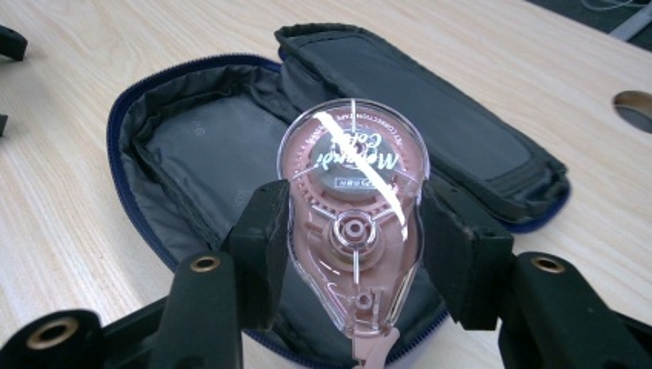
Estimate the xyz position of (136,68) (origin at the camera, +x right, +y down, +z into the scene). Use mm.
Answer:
(-165, -101, 289)

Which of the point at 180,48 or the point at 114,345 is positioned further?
the point at 180,48

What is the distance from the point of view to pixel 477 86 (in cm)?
27.9

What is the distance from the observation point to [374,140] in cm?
9.1

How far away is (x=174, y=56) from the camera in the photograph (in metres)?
0.299

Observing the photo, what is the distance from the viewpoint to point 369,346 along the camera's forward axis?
0.240 feet

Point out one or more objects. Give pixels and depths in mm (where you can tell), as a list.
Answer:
- dark zip case [231,145]: 230 mm
- clear pink correction tape dispenser [354,223]

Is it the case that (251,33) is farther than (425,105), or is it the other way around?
(251,33)

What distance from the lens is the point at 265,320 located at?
0.239ft

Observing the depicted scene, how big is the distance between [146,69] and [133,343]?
286 millimetres

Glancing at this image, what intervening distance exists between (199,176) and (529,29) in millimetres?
337

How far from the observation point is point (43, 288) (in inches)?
7.27

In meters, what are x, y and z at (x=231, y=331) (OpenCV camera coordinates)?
(-0.014, 0.022, 0.050)

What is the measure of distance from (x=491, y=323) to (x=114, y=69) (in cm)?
33.4

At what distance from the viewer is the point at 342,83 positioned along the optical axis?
21.7cm

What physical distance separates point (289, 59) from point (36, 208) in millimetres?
194

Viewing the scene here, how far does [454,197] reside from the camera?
0.274 feet

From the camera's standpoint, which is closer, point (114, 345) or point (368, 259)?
point (114, 345)
